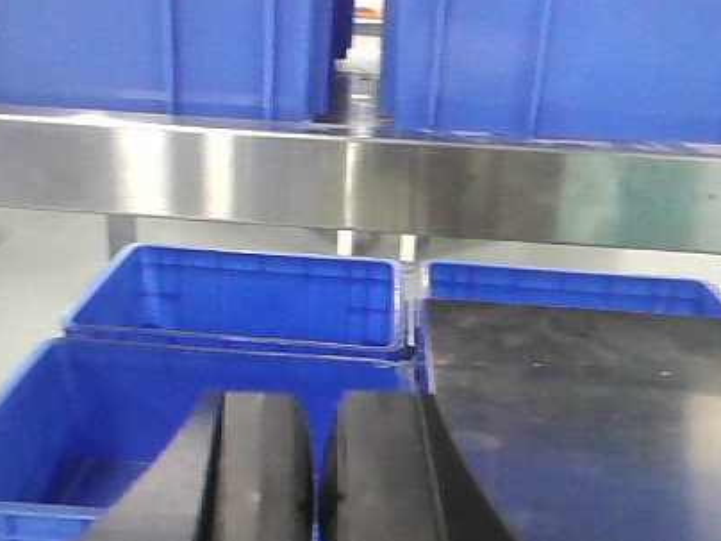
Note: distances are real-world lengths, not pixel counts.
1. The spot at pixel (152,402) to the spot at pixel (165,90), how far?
53.7cm.
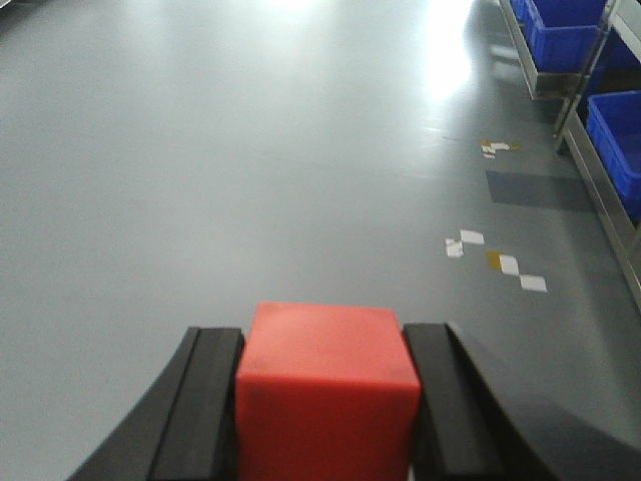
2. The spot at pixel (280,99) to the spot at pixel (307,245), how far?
88.0cm.
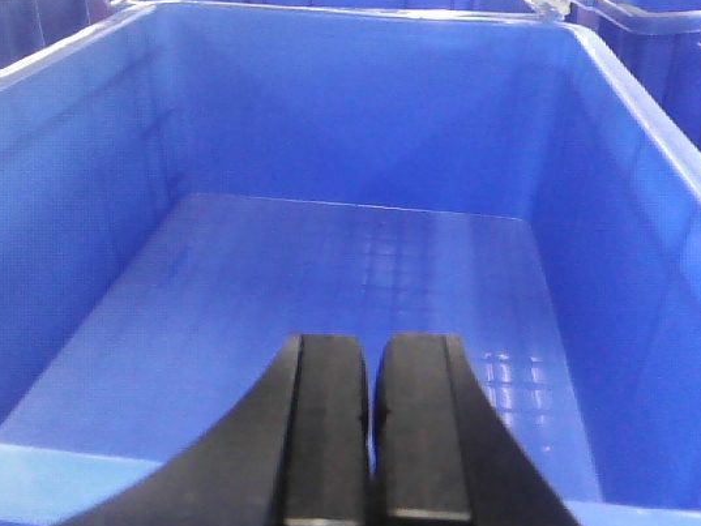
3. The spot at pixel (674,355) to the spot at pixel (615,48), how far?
40.9cm.
